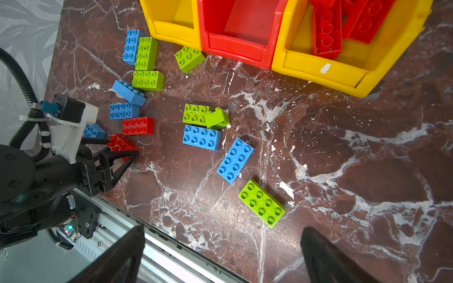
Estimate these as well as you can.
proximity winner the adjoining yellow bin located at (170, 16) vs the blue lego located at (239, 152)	The blue lego
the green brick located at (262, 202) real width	0.034 metres
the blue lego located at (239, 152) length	0.063 metres
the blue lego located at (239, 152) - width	0.031 metres
